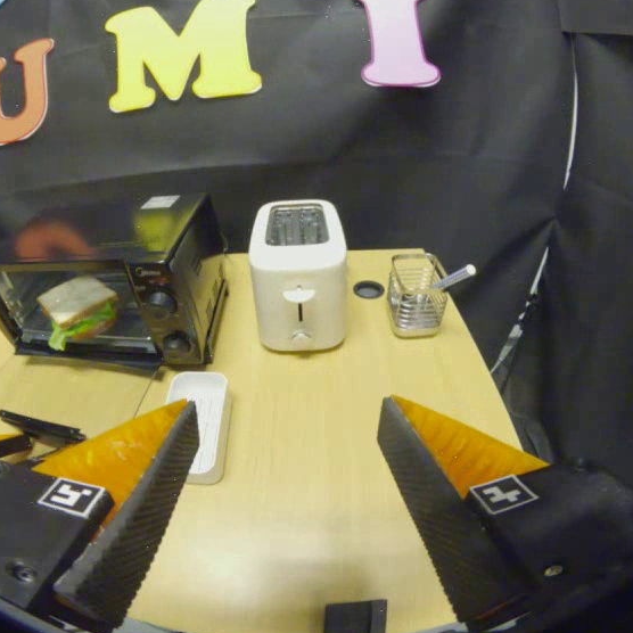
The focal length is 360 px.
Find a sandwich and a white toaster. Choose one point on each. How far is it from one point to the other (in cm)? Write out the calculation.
Sandwich: at (80, 303), depth: about 49.5 cm
White toaster: at (297, 237), depth: about 49.7 cm
Difference across the image: about 34.6 cm
Depth difference = 49.7 - 49.5 = 0.2 cm
Distance = sqrt(difference across the image^2 + depth difference^2) = sqrt(34.6^2 + 0.2^2) = 34.6 cm
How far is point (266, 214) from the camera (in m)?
0.564
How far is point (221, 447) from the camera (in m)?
0.352
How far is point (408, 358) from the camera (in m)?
0.474
